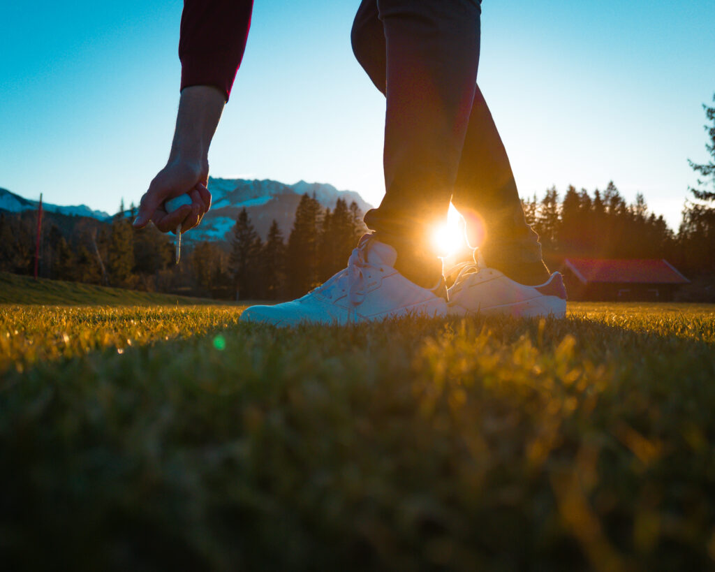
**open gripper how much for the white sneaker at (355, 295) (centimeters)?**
around 11.3 cm

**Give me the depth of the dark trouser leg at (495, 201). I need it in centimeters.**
around 76.9 cm

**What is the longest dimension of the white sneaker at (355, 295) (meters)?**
around 0.289 m

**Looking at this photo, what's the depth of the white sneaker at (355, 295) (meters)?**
around 0.697 m

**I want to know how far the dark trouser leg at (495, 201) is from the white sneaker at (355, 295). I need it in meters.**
around 0.271 m

